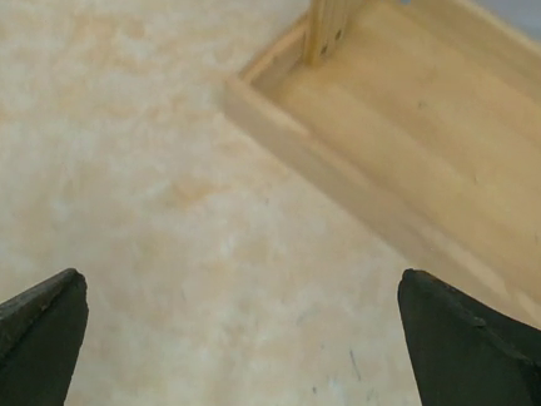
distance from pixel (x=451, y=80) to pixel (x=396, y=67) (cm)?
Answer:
5.7 cm
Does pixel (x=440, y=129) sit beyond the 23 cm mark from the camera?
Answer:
Yep
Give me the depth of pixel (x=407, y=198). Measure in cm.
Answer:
49.3 cm
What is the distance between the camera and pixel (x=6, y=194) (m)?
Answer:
0.474 m
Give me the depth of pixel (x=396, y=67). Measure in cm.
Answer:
54.8 cm
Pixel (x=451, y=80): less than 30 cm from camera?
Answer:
Nope
